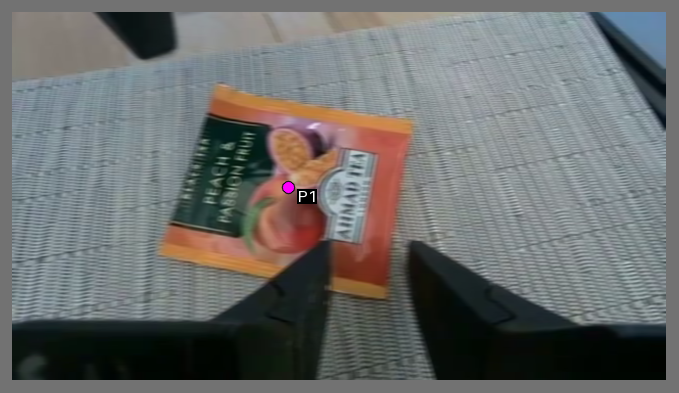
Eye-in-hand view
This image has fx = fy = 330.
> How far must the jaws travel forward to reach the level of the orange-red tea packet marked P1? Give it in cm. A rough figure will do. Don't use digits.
one centimetre
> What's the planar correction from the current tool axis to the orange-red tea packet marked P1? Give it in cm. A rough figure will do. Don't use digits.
left: three centimetres; up: two centimetres
